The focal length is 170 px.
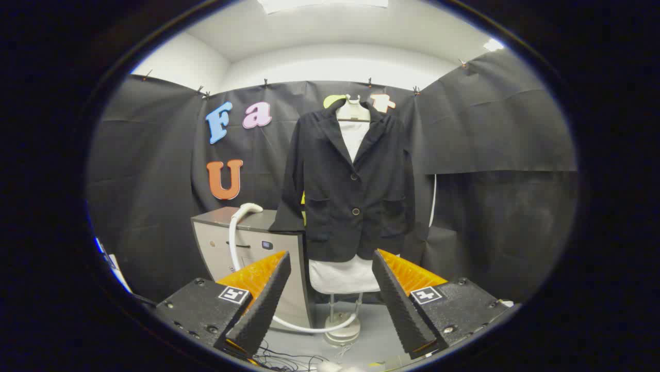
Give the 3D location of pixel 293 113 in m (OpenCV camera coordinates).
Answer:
(-0.273, -0.611, 0.999)

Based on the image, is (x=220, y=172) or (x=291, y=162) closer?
(x=291, y=162)

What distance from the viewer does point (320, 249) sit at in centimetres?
54.3

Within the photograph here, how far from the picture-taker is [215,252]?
23.08 inches

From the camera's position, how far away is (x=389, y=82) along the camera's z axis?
40.97 inches

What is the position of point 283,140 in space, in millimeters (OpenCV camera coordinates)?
(-326, -382, 1005)

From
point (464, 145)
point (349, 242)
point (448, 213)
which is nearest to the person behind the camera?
point (349, 242)

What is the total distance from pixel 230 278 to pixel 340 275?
0.548 meters

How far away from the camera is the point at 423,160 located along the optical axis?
1060 millimetres

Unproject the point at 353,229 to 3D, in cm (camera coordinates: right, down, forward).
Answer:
(6.3, 13.7, 54.4)

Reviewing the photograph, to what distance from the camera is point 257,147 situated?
3.281ft

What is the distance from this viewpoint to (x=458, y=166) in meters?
0.752

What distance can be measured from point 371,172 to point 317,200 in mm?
210

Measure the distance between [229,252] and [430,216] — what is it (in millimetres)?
1225

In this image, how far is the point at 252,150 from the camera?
0.998 meters

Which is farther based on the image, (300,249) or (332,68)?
(332,68)

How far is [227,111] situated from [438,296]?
144.1cm

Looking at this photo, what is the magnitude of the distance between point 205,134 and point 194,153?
188 mm

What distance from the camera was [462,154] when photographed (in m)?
0.704

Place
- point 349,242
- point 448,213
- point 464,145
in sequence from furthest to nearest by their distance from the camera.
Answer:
point 448,213 → point 464,145 → point 349,242

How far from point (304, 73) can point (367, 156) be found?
1.064 m

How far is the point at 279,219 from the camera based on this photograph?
1.878ft

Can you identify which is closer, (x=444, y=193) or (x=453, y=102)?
(x=453, y=102)
